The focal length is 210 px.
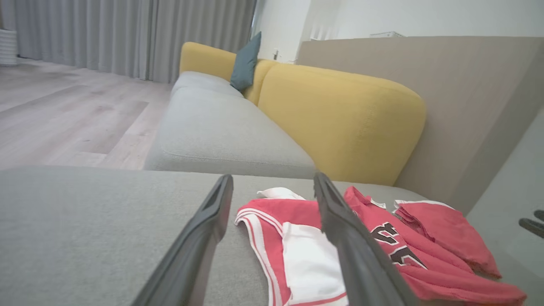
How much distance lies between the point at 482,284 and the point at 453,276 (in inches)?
1.20

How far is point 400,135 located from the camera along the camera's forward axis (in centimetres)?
71.5

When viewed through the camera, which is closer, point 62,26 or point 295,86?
point 295,86

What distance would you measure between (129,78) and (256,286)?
3575 mm

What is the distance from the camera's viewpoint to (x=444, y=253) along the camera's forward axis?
308mm

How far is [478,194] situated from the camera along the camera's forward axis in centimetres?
77.0

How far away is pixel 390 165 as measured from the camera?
2.525ft

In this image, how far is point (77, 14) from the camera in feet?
8.32

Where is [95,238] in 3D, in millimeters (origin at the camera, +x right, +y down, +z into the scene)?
(-209, 90, 237)

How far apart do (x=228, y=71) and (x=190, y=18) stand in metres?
1.24

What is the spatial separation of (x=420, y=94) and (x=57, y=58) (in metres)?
4.15

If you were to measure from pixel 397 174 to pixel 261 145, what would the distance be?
55.5 centimetres

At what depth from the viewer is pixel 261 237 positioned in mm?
280

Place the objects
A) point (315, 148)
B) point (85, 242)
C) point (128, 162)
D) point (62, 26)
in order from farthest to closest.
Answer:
point (62, 26) > point (128, 162) > point (315, 148) > point (85, 242)

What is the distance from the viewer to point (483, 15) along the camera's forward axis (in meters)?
0.81

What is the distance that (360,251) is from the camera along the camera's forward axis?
0.06 m

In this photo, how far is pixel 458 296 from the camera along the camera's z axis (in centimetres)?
23.1

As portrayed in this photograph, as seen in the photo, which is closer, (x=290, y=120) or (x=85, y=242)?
(x=85, y=242)

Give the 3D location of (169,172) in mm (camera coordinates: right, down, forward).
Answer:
(-209, 21, 422)

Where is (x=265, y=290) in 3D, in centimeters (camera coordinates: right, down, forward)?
(-0.7, 14.5, 23.2)

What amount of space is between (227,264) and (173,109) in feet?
2.75

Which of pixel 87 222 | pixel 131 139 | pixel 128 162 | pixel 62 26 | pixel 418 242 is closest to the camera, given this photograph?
pixel 87 222

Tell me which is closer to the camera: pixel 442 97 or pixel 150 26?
pixel 442 97
